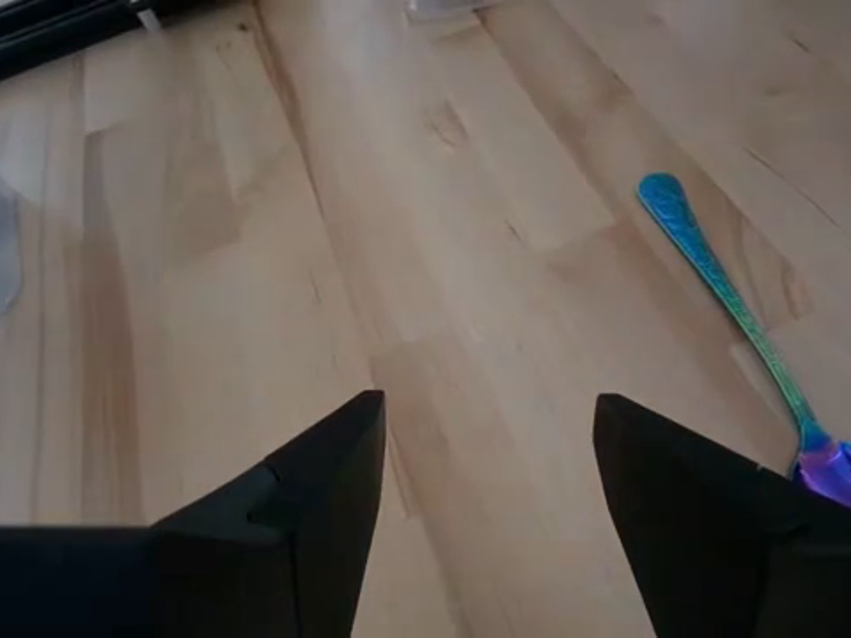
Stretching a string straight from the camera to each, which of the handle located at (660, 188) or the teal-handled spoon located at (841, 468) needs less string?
the teal-handled spoon
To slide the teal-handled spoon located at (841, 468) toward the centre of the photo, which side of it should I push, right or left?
right
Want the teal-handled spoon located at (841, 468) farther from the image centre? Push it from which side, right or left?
left
